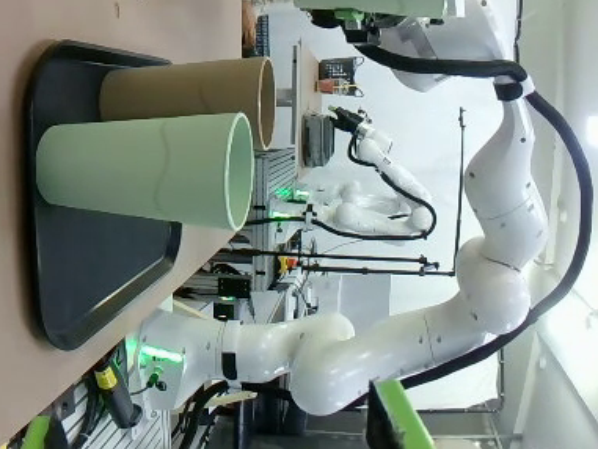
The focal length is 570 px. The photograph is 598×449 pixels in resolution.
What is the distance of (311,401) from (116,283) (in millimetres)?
465

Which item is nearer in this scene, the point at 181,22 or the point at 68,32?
the point at 68,32

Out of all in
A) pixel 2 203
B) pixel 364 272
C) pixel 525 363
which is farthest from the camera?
pixel 525 363

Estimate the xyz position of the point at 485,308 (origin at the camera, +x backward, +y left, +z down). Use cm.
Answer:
(-84.5, -29.0, 13.0)

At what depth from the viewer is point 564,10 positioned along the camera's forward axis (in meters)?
3.630

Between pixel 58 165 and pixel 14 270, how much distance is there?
0.086m

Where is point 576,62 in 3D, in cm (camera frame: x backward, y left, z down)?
(-347.0, -191.8, -106.3)

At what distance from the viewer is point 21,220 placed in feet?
1.280

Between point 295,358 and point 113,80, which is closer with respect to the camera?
point 113,80

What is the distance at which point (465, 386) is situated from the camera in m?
3.550

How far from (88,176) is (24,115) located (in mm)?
72

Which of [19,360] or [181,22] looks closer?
[19,360]

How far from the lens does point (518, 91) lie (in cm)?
69.5

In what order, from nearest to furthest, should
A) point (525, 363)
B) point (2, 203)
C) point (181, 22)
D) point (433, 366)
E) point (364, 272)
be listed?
point (2, 203) < point (181, 22) < point (433, 366) < point (364, 272) < point (525, 363)

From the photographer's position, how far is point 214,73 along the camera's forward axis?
457mm

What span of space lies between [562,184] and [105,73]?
3.618 m

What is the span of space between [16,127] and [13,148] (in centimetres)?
1.5

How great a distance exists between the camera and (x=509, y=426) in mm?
4063

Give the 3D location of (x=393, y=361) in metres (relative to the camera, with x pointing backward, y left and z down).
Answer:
(-0.923, -0.159, 0.227)

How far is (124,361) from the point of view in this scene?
2.968 ft

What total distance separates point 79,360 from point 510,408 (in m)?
4.193

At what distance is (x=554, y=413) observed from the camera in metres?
3.554

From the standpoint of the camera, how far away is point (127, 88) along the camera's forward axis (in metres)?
0.471
